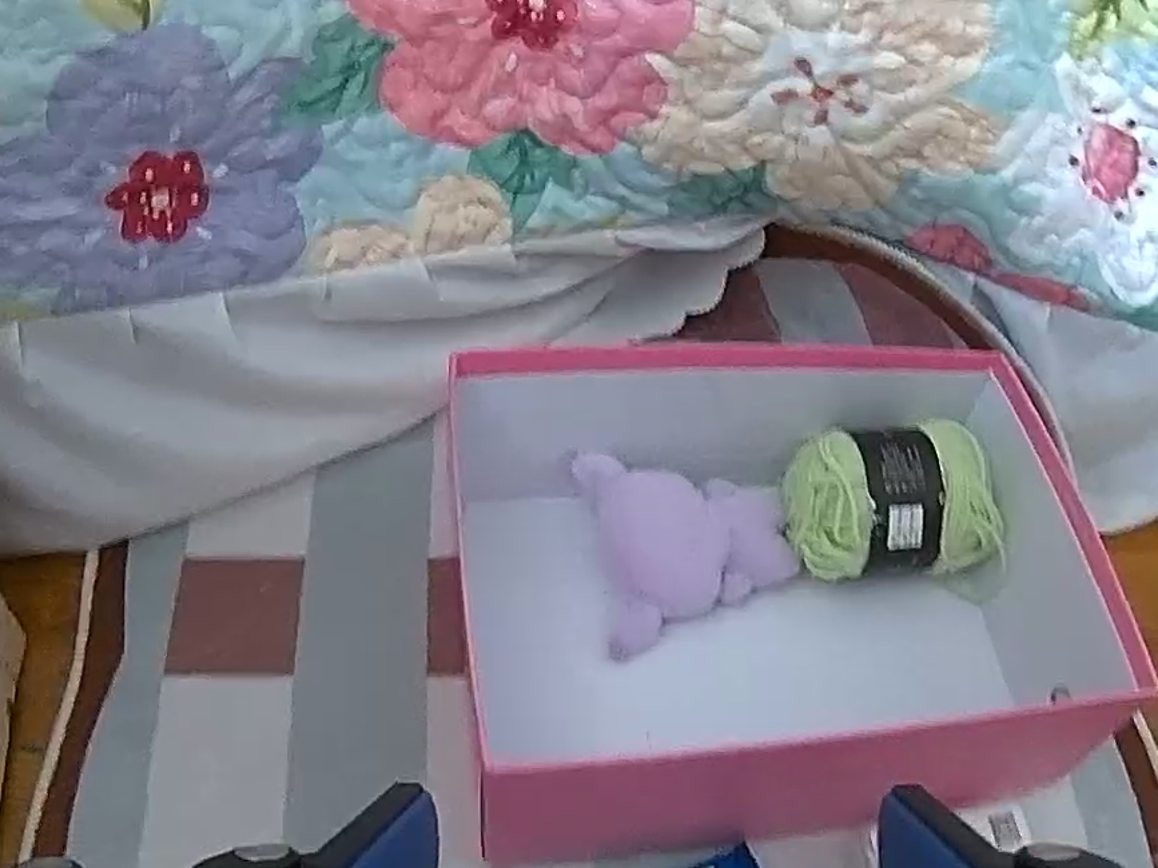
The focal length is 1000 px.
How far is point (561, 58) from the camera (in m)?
0.412
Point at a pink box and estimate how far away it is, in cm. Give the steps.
Pixel: (820, 701)
Edge pixels: (466, 611), (1107, 559)
Size in the image = sqrt((1107 - 466)**2 + (611 - 559)**2) = 643 px
Actual size ~ 30.9 cm
Distance from the camera = focal length * actual size / size in the image = 1000 * 30.9 / 643 = 48.1 cm
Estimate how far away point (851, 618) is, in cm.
51.4
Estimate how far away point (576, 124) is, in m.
0.437
